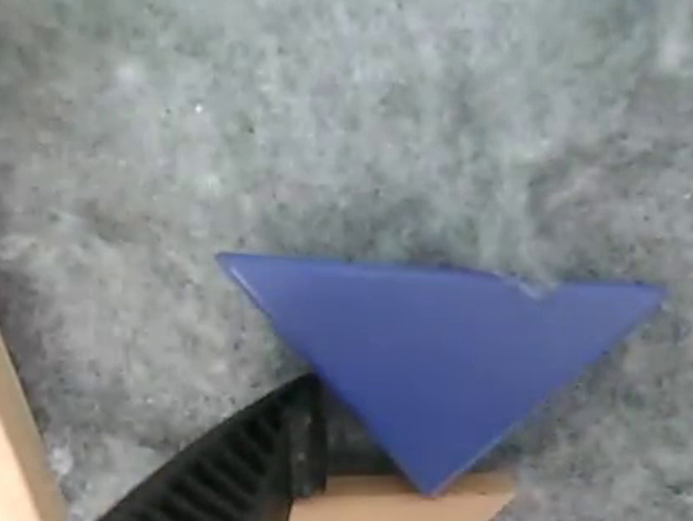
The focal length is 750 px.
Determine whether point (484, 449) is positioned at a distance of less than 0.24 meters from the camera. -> yes
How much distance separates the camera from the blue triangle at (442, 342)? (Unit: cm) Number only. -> 11.1
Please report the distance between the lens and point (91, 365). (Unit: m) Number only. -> 0.123
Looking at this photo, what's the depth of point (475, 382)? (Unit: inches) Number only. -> 4.4
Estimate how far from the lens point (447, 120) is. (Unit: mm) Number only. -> 115
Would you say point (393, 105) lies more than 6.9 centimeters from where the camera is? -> yes
